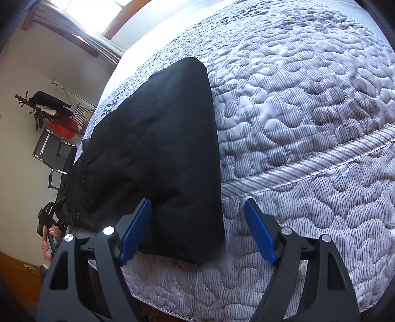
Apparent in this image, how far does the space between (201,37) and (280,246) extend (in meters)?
0.457

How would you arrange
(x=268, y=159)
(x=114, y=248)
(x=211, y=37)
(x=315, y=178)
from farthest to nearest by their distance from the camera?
1. (x=211, y=37)
2. (x=268, y=159)
3. (x=315, y=178)
4. (x=114, y=248)

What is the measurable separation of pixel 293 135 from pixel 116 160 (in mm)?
185

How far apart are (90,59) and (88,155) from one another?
8.250 feet

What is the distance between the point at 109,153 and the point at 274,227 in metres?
0.190

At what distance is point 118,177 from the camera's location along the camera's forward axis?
0.148m

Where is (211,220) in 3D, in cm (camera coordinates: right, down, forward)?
(0.9, 4.3, 10.8)

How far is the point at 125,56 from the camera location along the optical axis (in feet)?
3.523

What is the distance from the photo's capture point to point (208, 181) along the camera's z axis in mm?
113

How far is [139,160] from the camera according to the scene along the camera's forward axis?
13.5 centimetres

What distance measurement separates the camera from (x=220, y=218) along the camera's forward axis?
11.5 centimetres

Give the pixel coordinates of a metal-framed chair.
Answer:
(54,151)

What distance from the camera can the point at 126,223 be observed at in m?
0.082

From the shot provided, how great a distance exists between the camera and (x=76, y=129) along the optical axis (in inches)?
68.66

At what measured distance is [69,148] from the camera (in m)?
1.525

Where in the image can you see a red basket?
[61, 127]

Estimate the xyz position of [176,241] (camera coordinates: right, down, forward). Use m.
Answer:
(-0.017, 0.060, 0.104)

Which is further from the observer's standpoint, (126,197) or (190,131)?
(126,197)

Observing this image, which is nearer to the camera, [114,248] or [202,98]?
[114,248]

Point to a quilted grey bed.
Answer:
(308,99)
